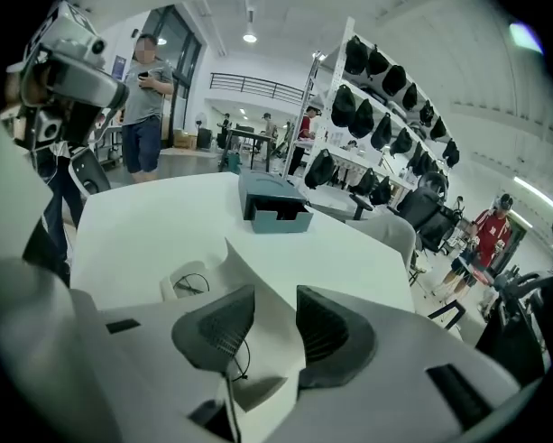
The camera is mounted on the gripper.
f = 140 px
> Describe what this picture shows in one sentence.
A gripper with two dark ridged fingers faces a white table with a blue-grey box on it, in a bright workshop with people and a tall rack of black bags or similar items in the background.
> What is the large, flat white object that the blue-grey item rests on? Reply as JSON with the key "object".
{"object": "table"}
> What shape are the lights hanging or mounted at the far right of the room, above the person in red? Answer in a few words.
Long and straight, like a bar
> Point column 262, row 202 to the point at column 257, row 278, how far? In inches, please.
~7.0 inches
